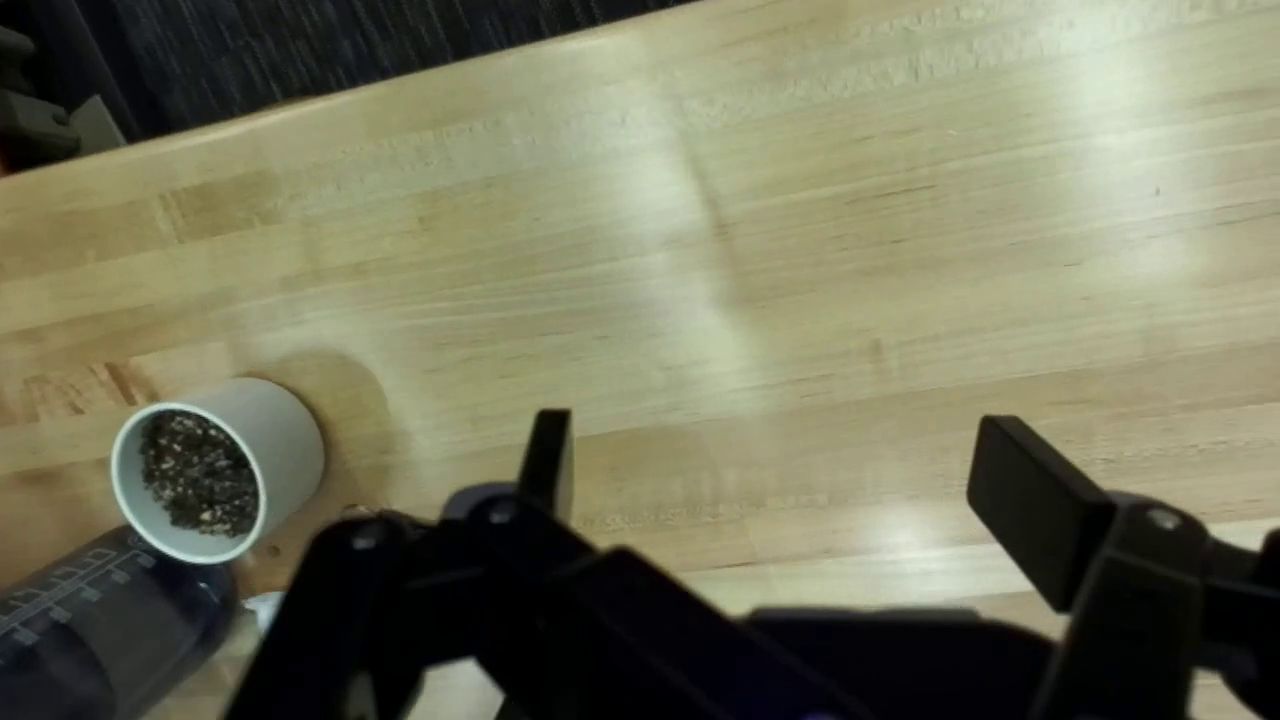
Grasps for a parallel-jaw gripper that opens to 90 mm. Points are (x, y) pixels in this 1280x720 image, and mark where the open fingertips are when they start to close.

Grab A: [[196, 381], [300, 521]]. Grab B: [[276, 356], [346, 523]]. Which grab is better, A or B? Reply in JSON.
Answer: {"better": "A", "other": "slips"}

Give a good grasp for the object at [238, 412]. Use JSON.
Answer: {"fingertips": [[202, 377], [295, 523]]}

